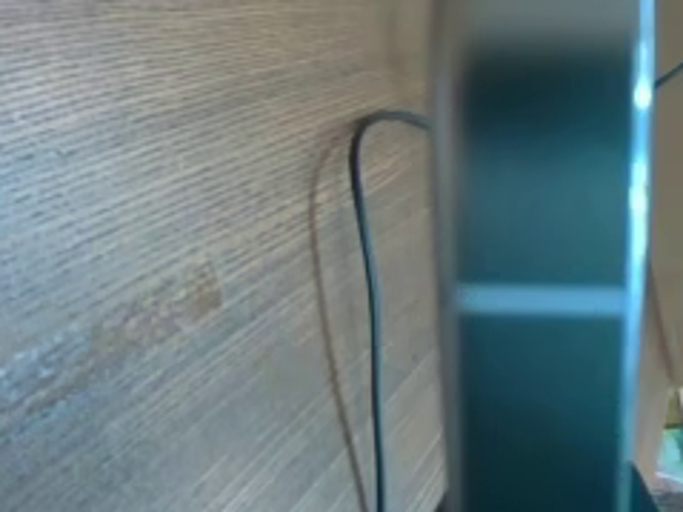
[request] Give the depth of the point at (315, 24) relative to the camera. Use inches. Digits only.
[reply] 15.1
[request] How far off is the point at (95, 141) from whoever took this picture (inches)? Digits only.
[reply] 10.5
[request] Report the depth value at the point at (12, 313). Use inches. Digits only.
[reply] 9.4
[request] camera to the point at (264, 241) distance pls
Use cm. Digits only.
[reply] 33.2
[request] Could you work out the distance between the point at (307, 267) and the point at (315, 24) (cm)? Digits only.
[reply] 10.3
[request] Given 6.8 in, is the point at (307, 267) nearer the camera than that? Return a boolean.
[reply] False
